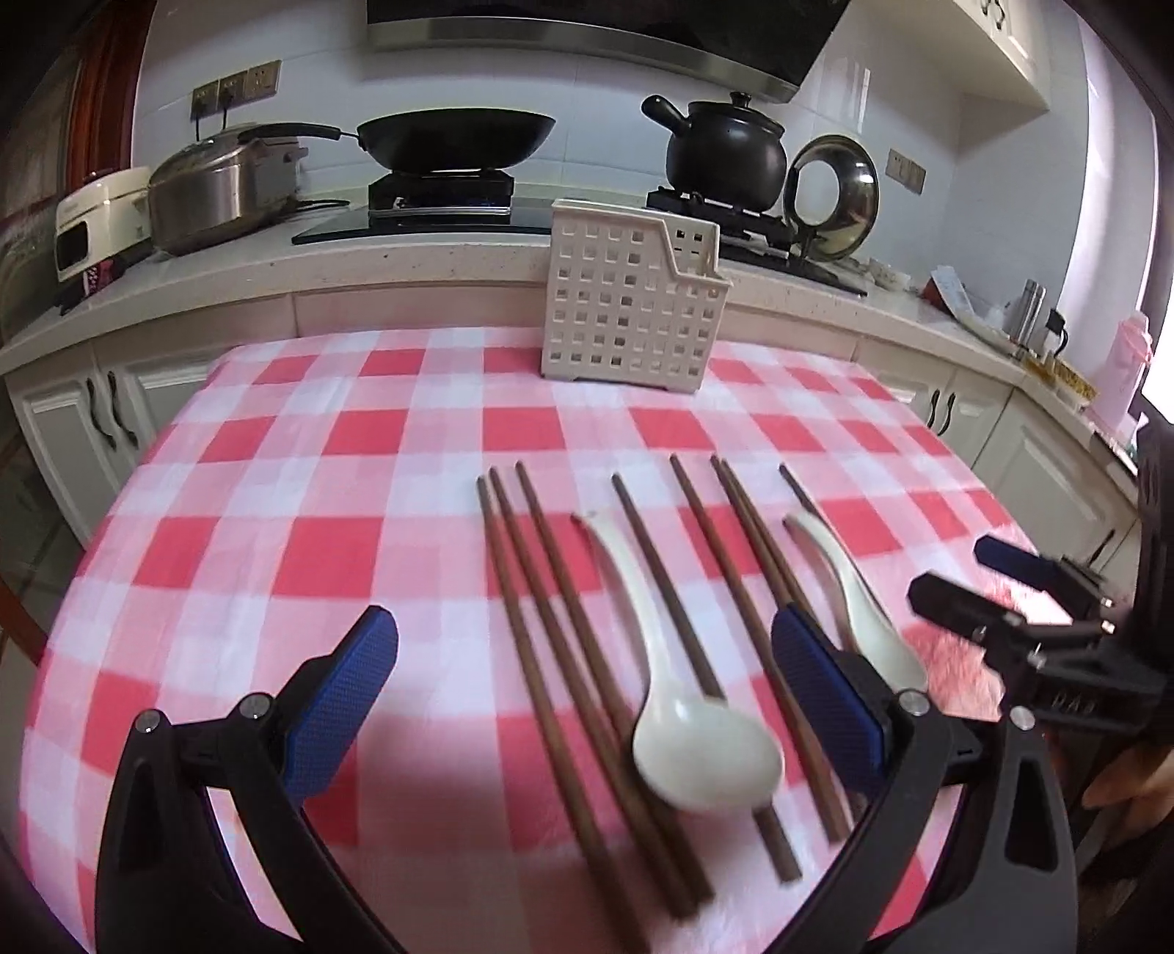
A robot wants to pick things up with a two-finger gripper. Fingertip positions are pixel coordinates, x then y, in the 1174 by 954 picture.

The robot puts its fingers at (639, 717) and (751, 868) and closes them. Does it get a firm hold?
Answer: No

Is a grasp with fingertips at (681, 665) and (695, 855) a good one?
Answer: No

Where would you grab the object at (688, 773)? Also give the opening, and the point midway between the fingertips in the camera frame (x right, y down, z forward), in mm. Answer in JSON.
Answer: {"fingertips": [[588, 735], [795, 761]], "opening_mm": 88, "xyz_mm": [44, 105, 151]}

